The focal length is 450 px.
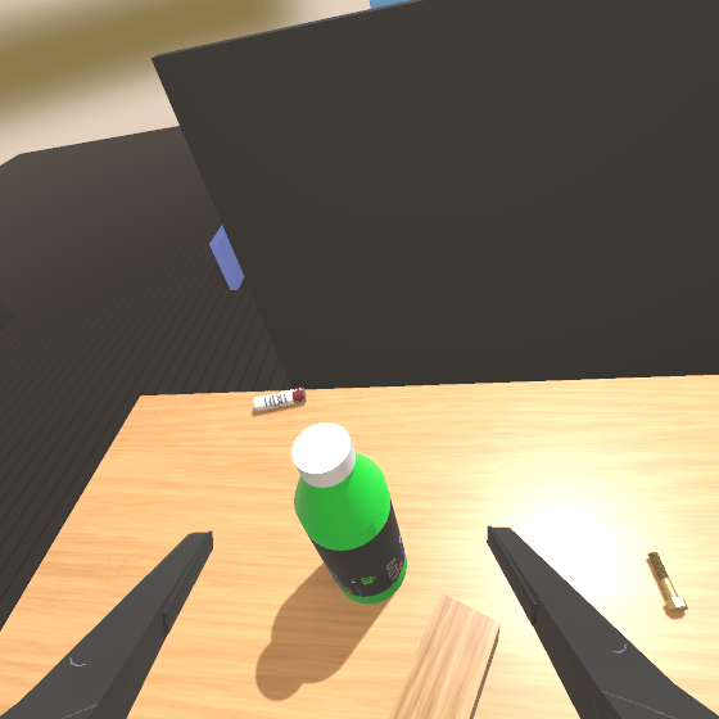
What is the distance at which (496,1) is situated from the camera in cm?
48.9

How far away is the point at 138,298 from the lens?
2230mm

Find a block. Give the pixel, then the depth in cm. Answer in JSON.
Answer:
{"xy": [448, 664], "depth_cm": 24.2}

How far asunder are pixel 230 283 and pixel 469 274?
1575 mm

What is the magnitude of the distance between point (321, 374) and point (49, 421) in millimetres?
1335

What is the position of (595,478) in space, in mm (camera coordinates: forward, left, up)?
(338, -177, -89)

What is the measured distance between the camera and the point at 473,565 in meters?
0.310

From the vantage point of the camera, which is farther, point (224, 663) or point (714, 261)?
point (714, 261)

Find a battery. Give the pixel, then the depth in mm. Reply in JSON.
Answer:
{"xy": [280, 399], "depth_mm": 439}

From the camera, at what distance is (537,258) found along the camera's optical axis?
702 millimetres

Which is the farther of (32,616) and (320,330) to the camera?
(320,330)

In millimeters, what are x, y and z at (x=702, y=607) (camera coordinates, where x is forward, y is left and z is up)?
(269, -205, -149)

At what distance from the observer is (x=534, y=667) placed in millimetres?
264

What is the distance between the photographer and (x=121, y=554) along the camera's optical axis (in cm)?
36.5

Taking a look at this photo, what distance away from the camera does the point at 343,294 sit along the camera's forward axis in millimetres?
795

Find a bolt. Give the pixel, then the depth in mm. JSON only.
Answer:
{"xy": [668, 586], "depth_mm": 274}

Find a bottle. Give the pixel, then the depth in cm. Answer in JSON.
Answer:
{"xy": [348, 514], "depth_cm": 23.0}

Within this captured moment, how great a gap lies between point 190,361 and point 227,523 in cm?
154.5

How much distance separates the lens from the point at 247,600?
321 millimetres

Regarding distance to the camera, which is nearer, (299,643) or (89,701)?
(89,701)

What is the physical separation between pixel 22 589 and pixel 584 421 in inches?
59.40
